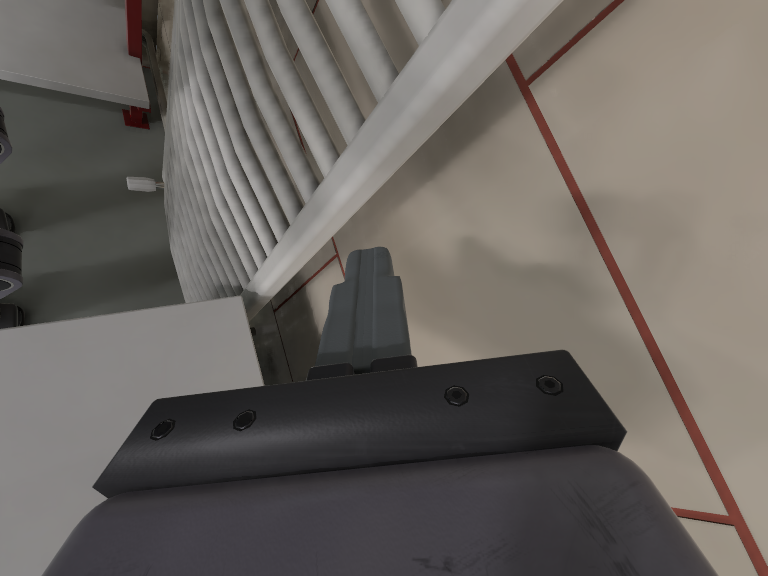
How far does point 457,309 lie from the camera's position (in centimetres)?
30.9

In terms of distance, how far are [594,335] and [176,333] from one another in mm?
431

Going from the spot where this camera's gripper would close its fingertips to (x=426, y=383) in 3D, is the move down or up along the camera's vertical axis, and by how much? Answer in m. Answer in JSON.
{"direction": "down", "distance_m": 0.027}

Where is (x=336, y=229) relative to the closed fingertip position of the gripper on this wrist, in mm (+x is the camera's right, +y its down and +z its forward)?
(-44, -53, 165)

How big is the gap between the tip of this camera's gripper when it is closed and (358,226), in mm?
273

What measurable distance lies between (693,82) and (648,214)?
7.2 cm

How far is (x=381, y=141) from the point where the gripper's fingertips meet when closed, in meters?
0.115

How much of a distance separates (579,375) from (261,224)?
0.412m

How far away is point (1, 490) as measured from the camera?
25.8cm

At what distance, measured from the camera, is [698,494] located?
7.49 inches

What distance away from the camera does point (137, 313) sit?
0.354 m

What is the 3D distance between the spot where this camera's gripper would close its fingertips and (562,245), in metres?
0.161

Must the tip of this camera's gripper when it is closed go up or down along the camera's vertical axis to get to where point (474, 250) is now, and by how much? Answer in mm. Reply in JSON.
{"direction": "up", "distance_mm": 28}

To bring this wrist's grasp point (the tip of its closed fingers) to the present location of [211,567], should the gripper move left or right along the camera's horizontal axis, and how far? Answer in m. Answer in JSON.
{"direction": "left", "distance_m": 0.018}

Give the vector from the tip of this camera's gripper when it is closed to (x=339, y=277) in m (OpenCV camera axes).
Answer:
(-0.062, -0.008, 0.312)

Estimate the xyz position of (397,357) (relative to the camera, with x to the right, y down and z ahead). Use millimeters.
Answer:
(4, 19, 81)

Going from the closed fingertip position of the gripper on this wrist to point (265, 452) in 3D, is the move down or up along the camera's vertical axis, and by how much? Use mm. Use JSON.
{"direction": "down", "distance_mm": 38}

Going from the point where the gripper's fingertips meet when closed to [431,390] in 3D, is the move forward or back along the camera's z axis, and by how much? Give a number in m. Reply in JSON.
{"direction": "back", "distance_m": 0.092}

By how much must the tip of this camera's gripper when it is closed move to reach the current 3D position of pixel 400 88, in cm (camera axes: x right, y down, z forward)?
(1.6, -12.0, 4.2)

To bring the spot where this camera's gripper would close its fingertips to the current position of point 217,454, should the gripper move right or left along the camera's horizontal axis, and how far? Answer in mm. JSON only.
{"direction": "left", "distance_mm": 26}
